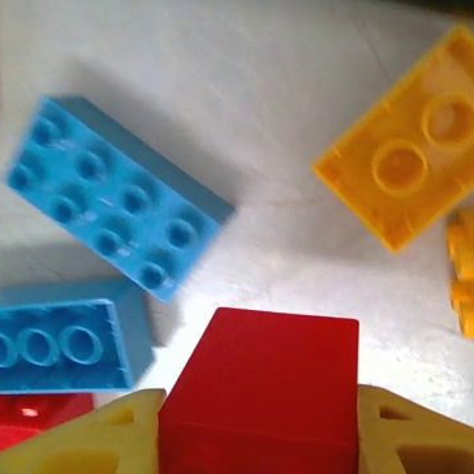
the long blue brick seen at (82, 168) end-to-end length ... 2.4 inches
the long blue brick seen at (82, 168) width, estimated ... 1.4 inches
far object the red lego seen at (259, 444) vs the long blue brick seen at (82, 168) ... the long blue brick
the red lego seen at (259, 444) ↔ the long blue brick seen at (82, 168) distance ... 4.1 inches
